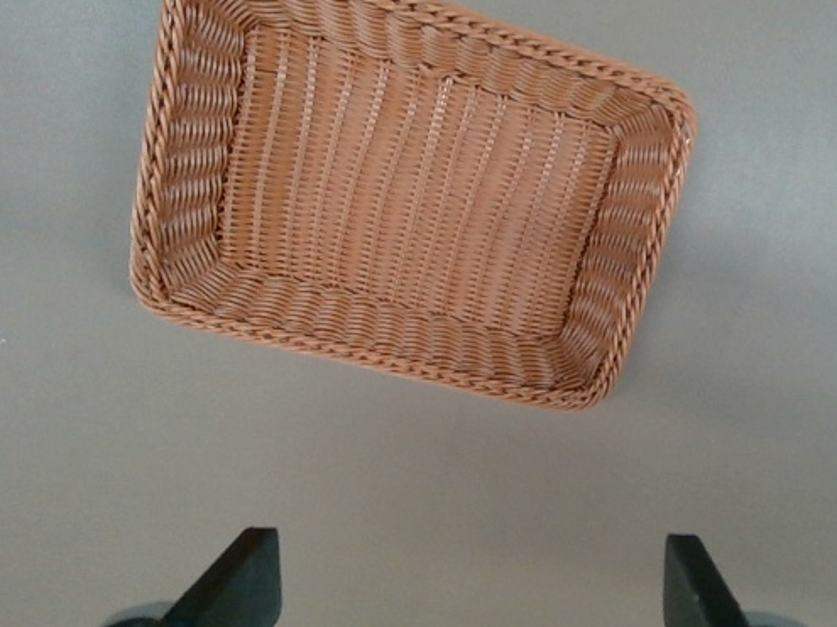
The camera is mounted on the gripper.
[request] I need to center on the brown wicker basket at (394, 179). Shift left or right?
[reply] It's left for the brown wicker basket at (394, 179).
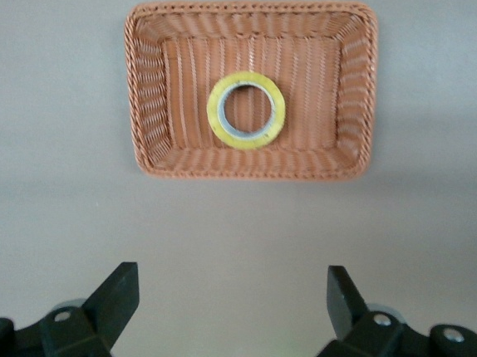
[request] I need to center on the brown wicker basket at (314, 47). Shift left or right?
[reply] It's right for the brown wicker basket at (314, 47).
